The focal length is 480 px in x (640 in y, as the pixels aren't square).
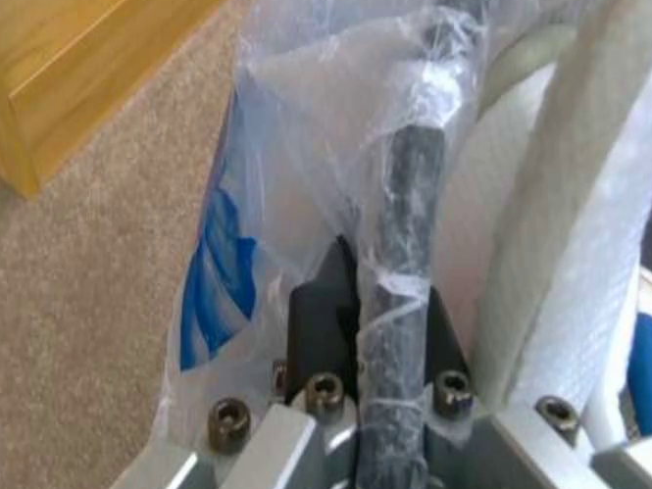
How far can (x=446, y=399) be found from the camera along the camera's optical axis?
9.9cm

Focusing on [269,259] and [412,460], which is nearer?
[412,460]

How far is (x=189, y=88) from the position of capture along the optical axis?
0.569 m

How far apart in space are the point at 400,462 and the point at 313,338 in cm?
3.1

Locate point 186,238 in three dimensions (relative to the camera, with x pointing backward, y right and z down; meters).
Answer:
(-0.481, -0.141, -0.004)

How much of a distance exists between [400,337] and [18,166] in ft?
1.517

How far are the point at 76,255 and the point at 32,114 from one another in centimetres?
10.3

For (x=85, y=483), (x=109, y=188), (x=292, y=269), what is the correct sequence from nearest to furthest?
(x=292, y=269) → (x=85, y=483) → (x=109, y=188)

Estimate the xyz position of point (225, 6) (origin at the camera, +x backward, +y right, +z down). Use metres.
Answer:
(-0.650, -0.136, -0.240)

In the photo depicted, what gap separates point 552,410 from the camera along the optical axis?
0.312ft

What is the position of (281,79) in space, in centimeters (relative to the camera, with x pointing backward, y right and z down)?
(-15.0, -1.4, -3.8)

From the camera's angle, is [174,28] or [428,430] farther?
[174,28]

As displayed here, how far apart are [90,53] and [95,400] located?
25.2 cm

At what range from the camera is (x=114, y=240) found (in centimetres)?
46.4

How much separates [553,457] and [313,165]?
0.090 m

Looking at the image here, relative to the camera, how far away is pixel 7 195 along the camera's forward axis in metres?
0.462

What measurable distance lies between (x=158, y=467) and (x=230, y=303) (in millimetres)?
85

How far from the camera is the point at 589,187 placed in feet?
0.299

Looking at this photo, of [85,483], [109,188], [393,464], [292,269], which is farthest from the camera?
[109,188]

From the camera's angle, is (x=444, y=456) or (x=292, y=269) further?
(x=292, y=269)

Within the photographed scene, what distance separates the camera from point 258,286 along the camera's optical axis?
0.522 ft

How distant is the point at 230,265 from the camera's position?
16.4cm

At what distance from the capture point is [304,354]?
0.111 metres
